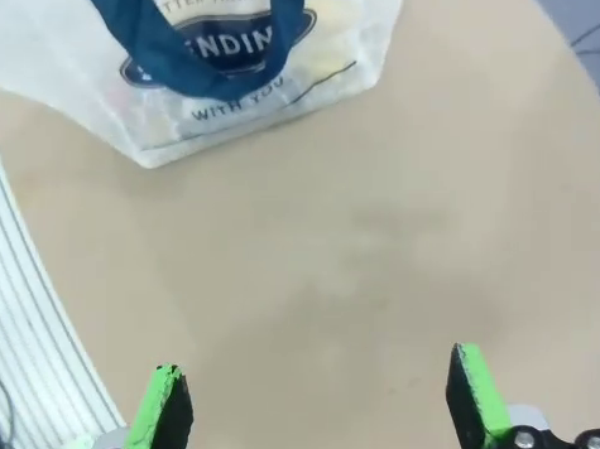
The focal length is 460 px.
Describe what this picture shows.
A whitish bag with dark blue handles and printed lettering sits on a tan surface, with two green and black gripper fingers at the bottom of the view.
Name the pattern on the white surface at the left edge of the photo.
Parallel lines or ridges
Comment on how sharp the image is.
The image is somewhat soft and blurry.
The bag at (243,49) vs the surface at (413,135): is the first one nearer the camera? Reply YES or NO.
YES
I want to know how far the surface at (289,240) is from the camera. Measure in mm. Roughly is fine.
I'd say 411 millimeters.
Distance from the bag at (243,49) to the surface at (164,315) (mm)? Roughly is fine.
roughly 262 millimeters
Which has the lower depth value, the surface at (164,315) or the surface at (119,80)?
The surface at (119,80), by the look of it.
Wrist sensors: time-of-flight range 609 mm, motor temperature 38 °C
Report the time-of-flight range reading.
609 mm
